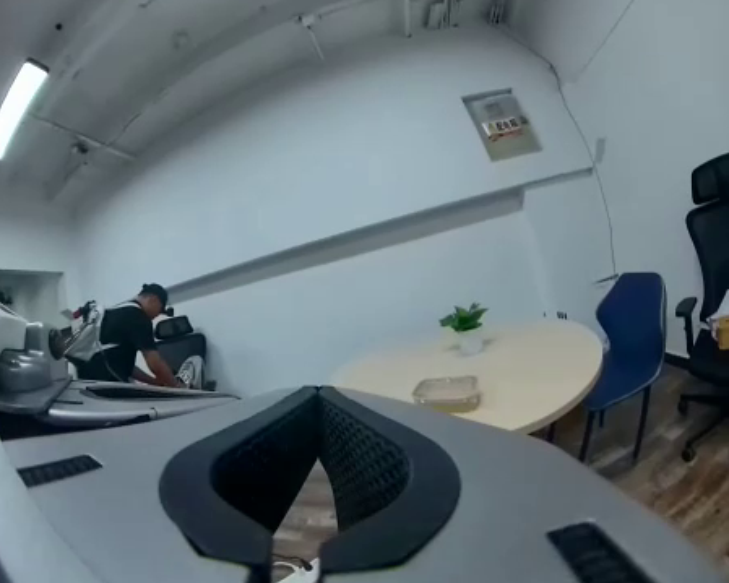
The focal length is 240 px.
Query: Is pixel (372, 275) less than 9 ft from the camera?
Result: yep
Query: Is pixel (413, 163) at a shallower depth than pixel (291, 259)?
Result: yep
Query: Is the separation between pixel (479, 109) and the camera under 3.3 ft?
Result: nope
